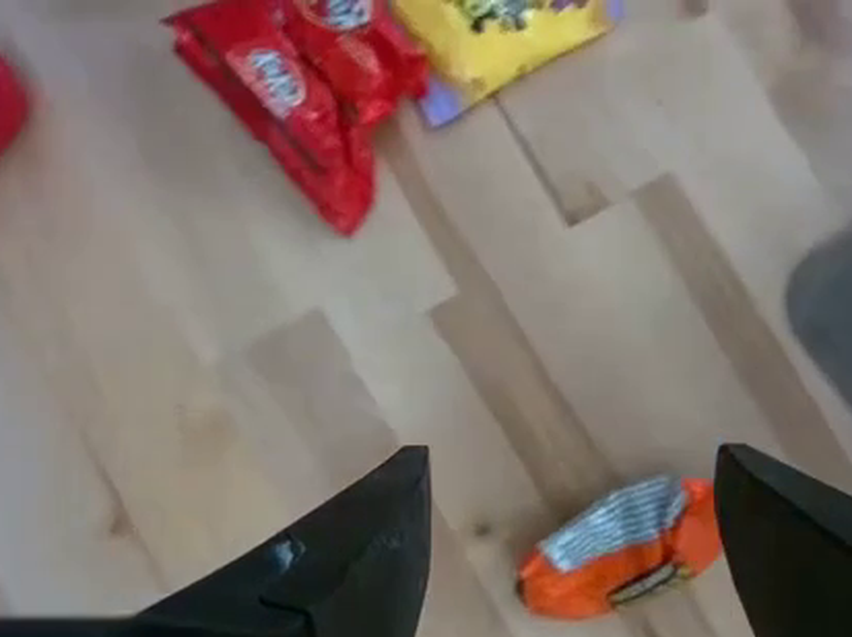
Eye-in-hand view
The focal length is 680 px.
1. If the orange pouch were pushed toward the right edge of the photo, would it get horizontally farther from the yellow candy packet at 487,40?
yes
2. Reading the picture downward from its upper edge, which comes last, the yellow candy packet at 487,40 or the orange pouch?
the orange pouch
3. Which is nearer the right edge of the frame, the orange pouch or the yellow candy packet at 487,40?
the orange pouch
